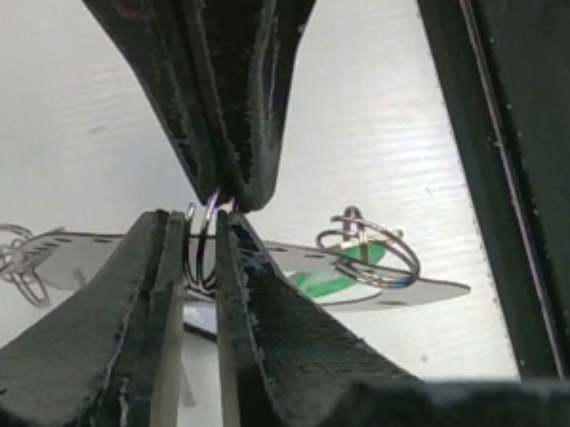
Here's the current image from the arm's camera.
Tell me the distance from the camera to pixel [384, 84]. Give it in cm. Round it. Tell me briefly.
Looking through the camera, pixel [384, 84] is about 41 cm away.
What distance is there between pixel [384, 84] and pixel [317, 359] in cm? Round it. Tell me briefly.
The estimated distance from pixel [317, 359] to pixel [384, 84] is 34 cm.
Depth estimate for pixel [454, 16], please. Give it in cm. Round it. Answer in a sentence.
The distance from the camera to pixel [454, 16] comes out to 43 cm.
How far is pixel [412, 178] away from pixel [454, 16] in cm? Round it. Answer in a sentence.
The segment joining pixel [412, 178] and pixel [454, 16] has a length of 9 cm.
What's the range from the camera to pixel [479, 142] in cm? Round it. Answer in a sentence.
The distance from the camera to pixel [479, 142] comes out to 42 cm.
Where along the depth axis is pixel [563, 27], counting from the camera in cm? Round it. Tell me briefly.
The depth of pixel [563, 27] is 42 cm.
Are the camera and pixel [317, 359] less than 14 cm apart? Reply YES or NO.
YES
